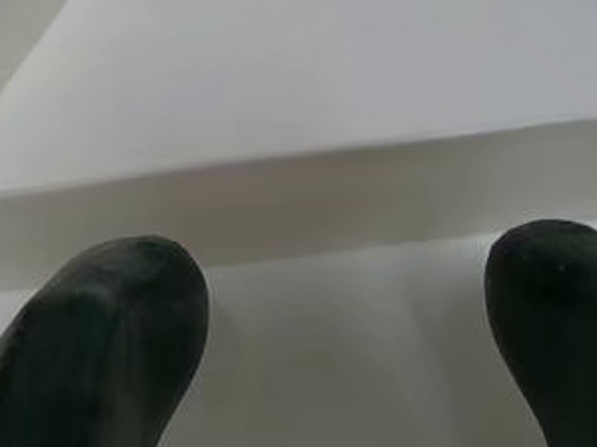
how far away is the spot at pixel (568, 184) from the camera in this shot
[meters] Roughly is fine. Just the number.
0.12

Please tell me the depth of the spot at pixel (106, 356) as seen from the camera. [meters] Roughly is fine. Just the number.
0.07

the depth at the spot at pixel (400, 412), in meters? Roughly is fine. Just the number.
0.11

